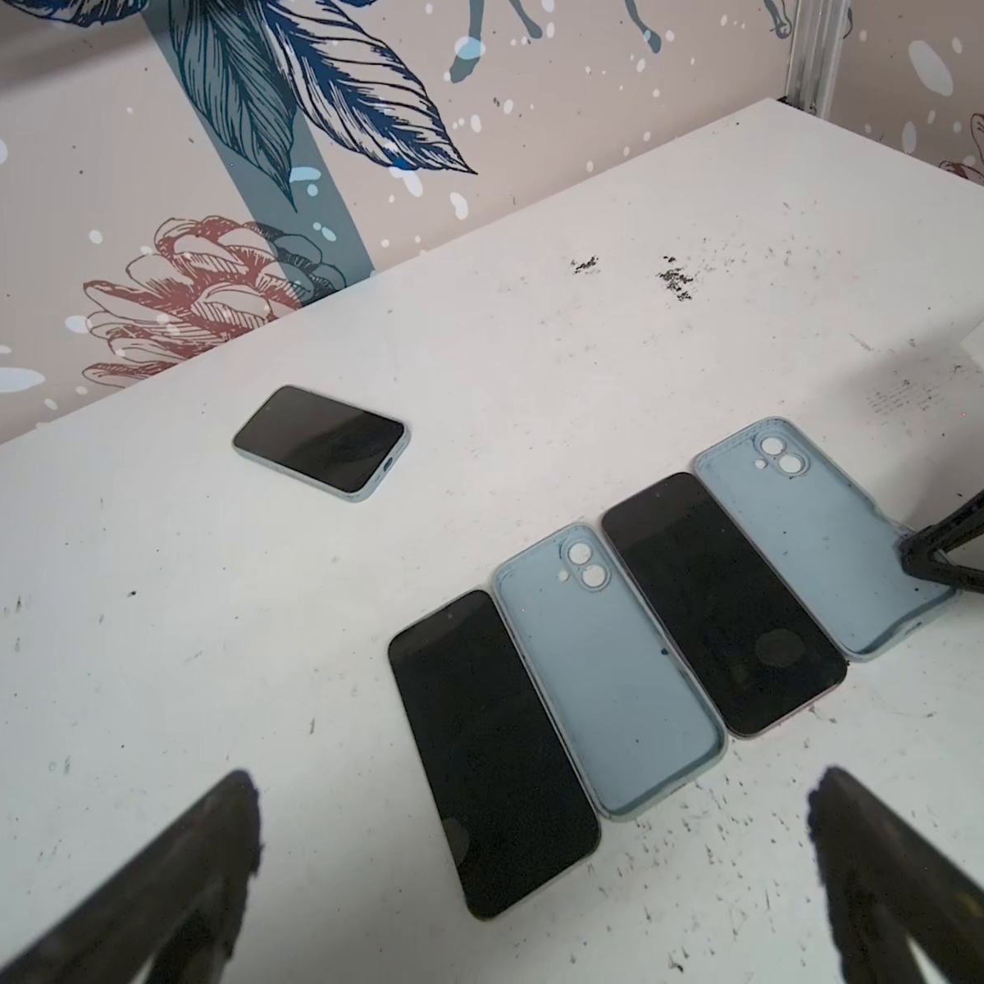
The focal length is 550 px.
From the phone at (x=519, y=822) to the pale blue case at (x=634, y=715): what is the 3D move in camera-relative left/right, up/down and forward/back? 6.1 cm to the right, 4.0 cm up and 2.3 cm forward
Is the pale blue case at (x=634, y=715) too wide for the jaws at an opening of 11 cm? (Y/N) N
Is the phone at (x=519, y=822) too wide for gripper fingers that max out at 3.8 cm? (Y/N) Y
